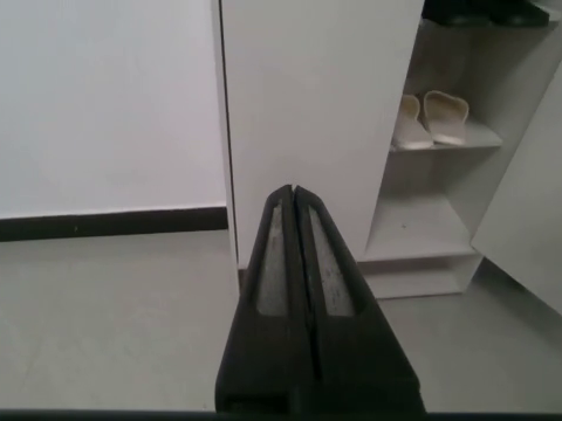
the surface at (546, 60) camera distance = 58cm
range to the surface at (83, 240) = 92cm
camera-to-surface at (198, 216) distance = 93cm
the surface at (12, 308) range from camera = 79cm
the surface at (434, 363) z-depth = 74cm
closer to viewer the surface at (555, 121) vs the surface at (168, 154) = the surface at (555, 121)
